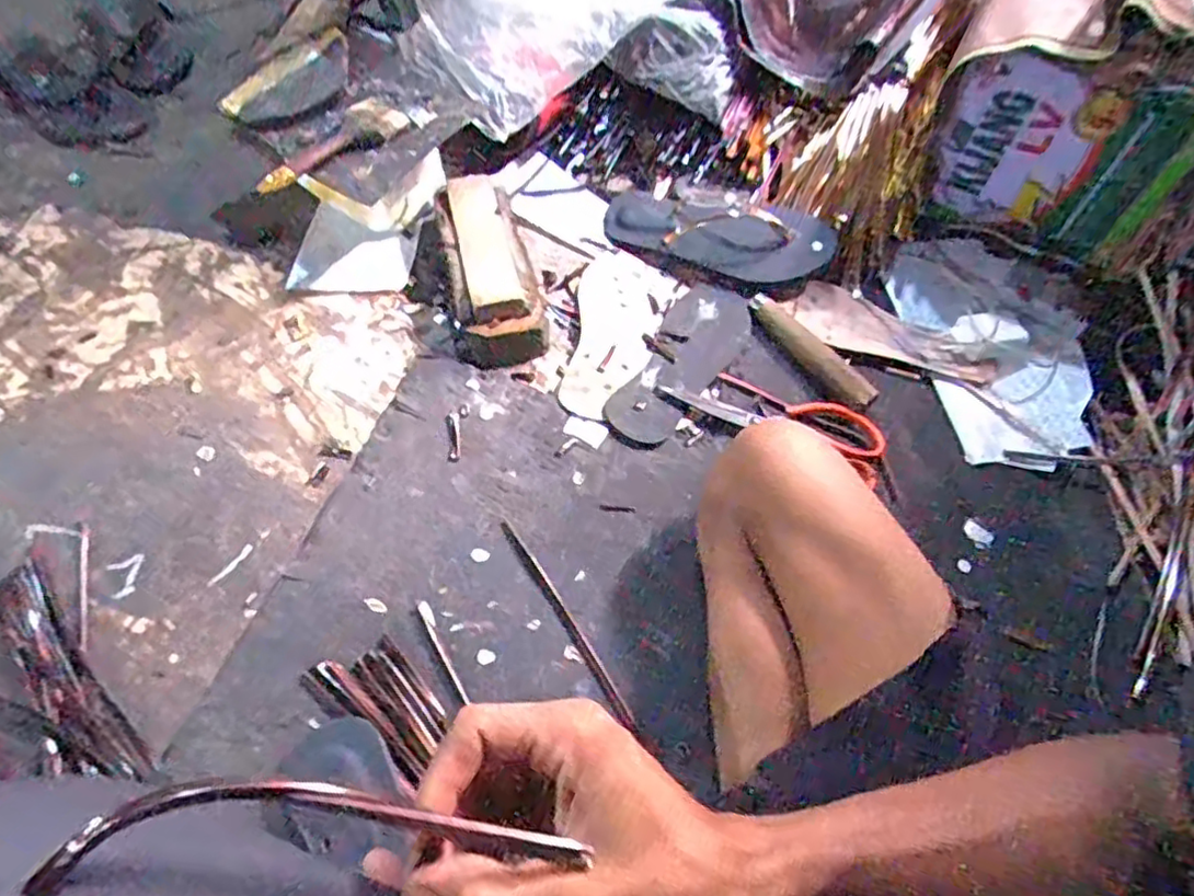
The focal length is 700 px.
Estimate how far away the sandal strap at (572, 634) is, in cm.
57.1
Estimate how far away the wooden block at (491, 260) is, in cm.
73.2
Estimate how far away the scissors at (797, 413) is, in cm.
68.6
